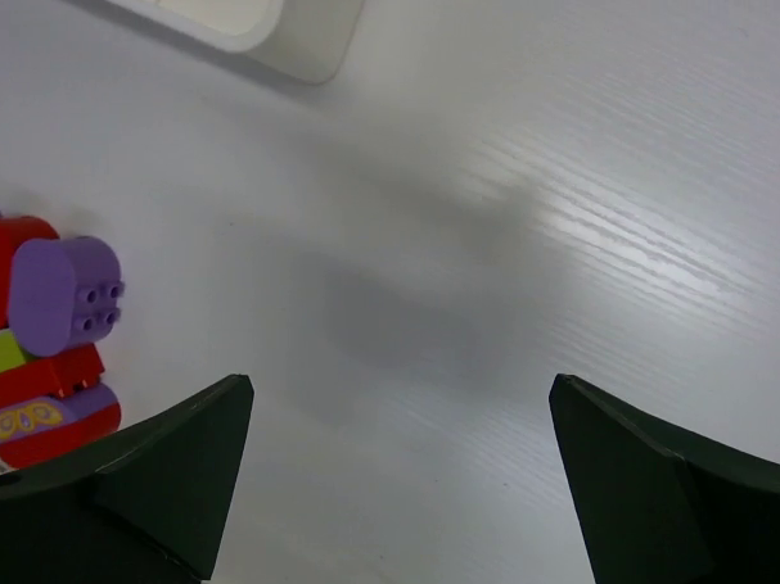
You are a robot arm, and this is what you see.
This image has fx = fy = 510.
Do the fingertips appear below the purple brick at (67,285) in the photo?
Yes.
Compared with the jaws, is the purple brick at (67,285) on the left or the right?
Relative to the end effector, the purple brick at (67,285) falls on the left.
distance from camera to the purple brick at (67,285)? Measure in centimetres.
The depth of the purple brick at (67,285) is 26 cm.
